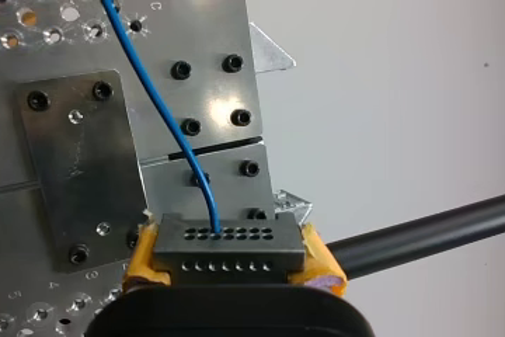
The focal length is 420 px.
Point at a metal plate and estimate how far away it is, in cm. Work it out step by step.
Location: (79, 134)
Opposite edges: (65, 78), (111, 262)
Size in the image = √((111 - 65)² + (262 - 78)²) = 190 px
Physical size ≈ 9.8 cm
Distance from the camera = focal length · physical size / size in the image = 420 · 9.8 / 190 = 21.7 cm
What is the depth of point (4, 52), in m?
0.202
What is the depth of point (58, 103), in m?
0.208
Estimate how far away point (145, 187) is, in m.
0.230
